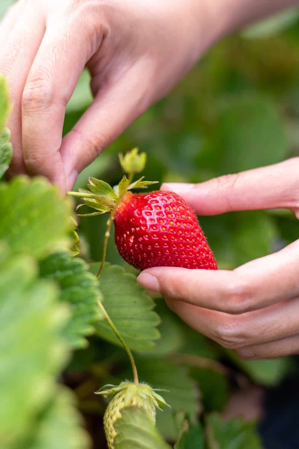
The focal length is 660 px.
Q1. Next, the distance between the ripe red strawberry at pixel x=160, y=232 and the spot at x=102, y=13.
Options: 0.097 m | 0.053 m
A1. 0.097 m

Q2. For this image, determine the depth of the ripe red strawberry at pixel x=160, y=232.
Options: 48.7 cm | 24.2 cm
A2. 24.2 cm

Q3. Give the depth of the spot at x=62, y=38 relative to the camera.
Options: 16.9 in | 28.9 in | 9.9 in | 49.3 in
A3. 9.9 in

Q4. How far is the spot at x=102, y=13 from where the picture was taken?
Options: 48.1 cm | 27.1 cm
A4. 27.1 cm

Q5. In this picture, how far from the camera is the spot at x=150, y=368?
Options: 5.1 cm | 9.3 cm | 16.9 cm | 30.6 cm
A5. 30.6 cm

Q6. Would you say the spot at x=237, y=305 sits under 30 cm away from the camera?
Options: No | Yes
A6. Yes

